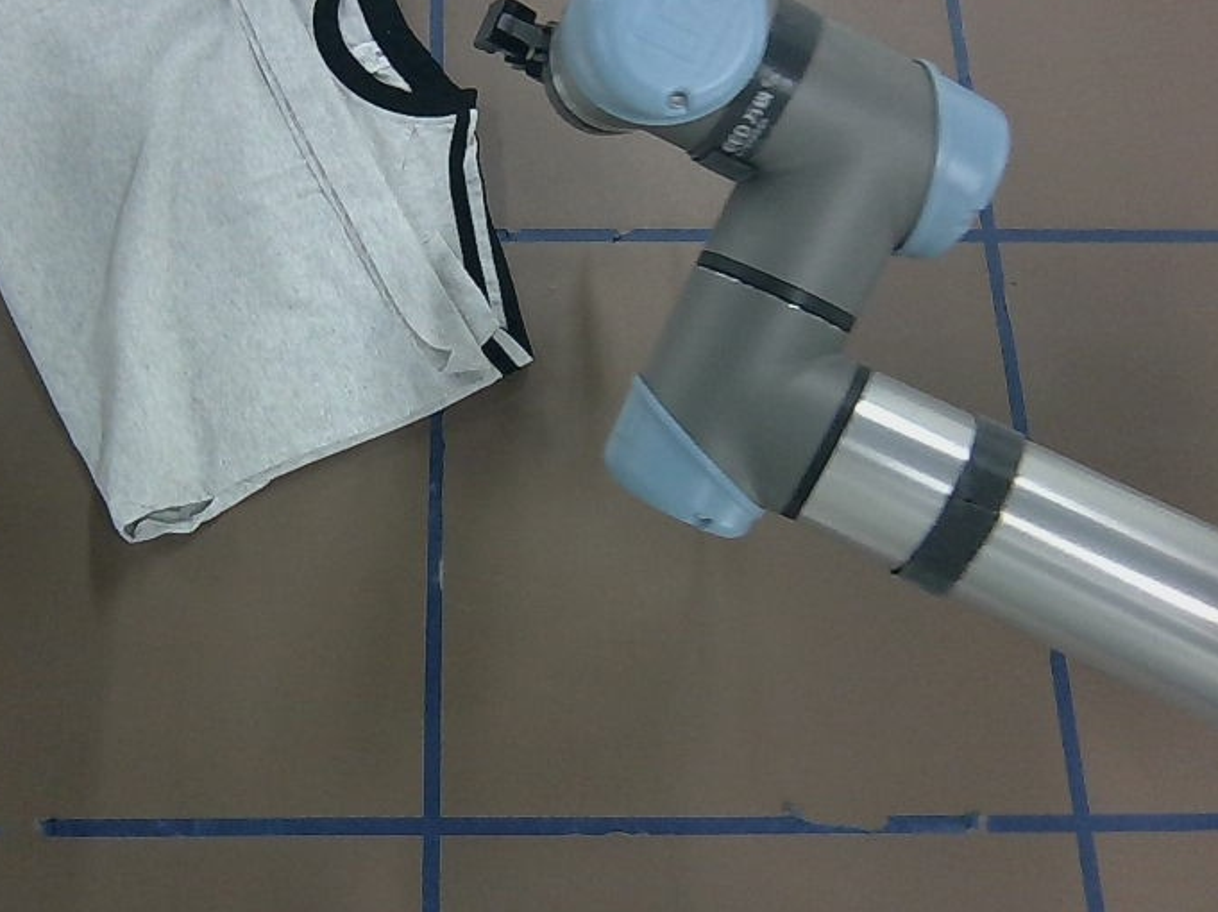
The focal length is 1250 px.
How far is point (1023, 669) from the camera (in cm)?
79.1
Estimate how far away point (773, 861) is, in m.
0.756
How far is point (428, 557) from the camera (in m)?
0.818
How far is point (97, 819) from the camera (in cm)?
75.8
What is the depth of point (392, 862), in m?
0.751
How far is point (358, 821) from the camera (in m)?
0.760
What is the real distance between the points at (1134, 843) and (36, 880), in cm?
66.2
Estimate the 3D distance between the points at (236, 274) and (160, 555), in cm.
20.5
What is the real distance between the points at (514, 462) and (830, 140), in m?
0.371
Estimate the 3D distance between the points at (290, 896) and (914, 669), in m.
0.411
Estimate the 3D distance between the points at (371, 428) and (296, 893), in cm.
29.0
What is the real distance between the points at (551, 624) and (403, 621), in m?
0.095
